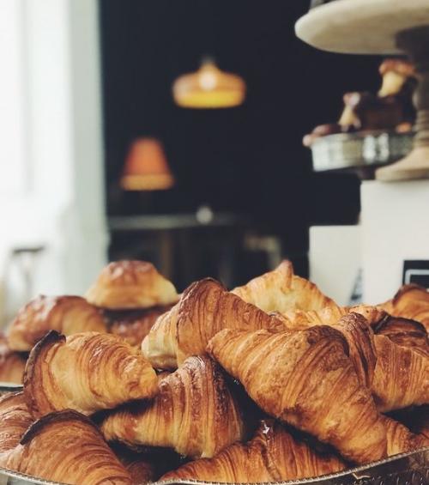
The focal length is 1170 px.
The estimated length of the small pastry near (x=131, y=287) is 10.0cm.
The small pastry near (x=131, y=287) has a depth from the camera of 138.9cm.
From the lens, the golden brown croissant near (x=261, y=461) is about 89.2cm away.
